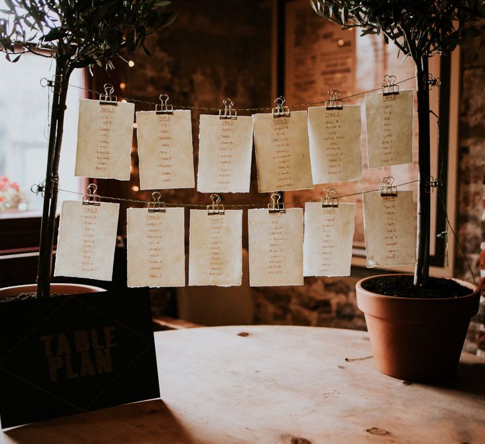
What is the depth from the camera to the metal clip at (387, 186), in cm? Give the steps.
Edge pixels: (388, 176), (388, 197)
Physical span across the line of sight ≈ 5.1 cm
Apparent span = 197 − 176 = 21 px
Focal length ≈ 550 px
Depth = focal length × physical span / apparent span = 550 × 5.1 / 21 = 133.6 cm
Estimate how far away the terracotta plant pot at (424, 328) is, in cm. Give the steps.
Edge pixels: (356, 299), (478, 299)
Physical span across the line of sight ≈ 28.0 cm
Apparent span = 478 − 356 = 122 px
Depth = focal length × physical span / apparent span = 550 × 28.0 / 122 = 126.2 cm
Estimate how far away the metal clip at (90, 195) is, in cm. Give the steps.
Edge pixels: (91, 182), (91, 205)
Physical span across the line of sight ≈ 5.2 cm
Apparent span = 205 − 182 = 23 px
Depth = focal length × physical span / apparent span = 550 × 5.2 / 23 = 124.3 cm
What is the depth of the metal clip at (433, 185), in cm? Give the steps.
Edge pixels: (431, 176), (431, 193)
Physical span across the line of sight ≈ 4.1 cm
Apparent span = 193 − 176 = 17 px
Depth = focal length × physical span / apparent span = 550 × 4.1 / 17 = 132.6 cm
